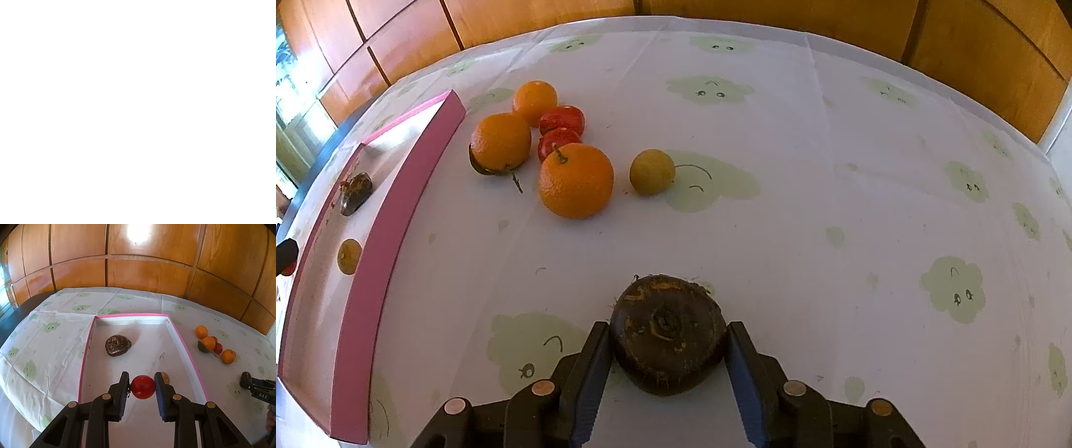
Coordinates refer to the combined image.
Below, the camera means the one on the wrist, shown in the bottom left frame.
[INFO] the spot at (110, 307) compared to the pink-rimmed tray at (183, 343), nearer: The pink-rimmed tray at (183, 343).
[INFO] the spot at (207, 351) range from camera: 23.6 centimetres.
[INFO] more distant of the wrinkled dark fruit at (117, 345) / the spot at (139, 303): The spot at (139, 303).
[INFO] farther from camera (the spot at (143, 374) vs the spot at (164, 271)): The spot at (164, 271).
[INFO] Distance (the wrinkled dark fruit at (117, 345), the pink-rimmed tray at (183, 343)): 13.0 centimetres.
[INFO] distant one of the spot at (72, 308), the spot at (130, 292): The spot at (130, 292).
